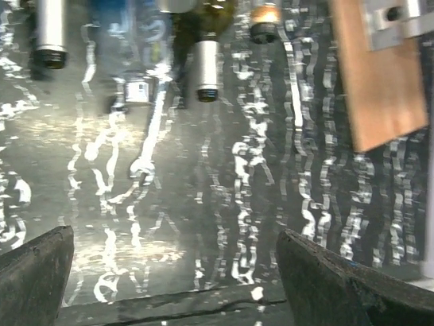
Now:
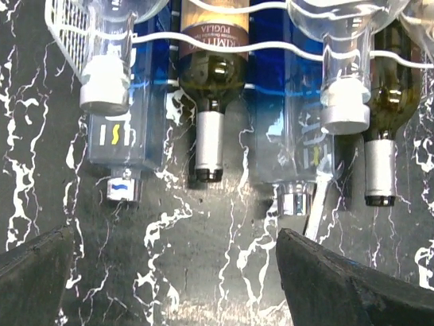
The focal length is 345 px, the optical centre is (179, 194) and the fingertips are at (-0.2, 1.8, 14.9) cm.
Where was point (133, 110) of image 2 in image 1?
out of view
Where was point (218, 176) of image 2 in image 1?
[63, 61]
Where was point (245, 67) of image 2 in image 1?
out of view
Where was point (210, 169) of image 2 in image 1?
[54, 50]
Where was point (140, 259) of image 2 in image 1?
out of view
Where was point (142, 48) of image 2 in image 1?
out of view
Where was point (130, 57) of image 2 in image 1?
out of view
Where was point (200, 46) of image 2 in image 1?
out of view
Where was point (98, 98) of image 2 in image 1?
out of view
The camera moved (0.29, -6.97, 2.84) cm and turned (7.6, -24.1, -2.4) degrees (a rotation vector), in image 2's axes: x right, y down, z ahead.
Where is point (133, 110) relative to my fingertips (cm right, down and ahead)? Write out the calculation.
Same point in image 1: out of view, so can't triangulate
Depth: about 31.6 cm
Right of the camera = (x - centre x) * depth / focal length = (133 - 179) * 31.6 / 345 = -4.2 cm
Down from the camera = (y - centre y) * depth / focal length = (110 - 194) * 31.6 / 345 = -7.7 cm
Offset = (right, down, depth) - fingertips = (-4.2, -7.7, 31.6) - (-0.2, 1.8, 14.9) = (-4.0, -9.5, 16.7) cm
Would closing now pinch that exact spot? no
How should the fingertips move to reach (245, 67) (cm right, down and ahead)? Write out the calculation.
Same point in image 1: out of view, so can't triangulate
Depth: about 34.0 cm
Right of the camera = (x - centre x) * depth / focal length = (245 - 179) * 34.0 / 345 = 6.5 cm
Down from the camera = (y - centre y) * depth / focal length = (67 - 194) * 34.0 / 345 = -12.5 cm
Offset = (right, down, depth) - fingertips = (6.5, -12.5, 34.0) - (-0.2, 1.8, 14.9) = (6.7, -14.3, 19.1) cm
Would closing now pinch that exact spot? no
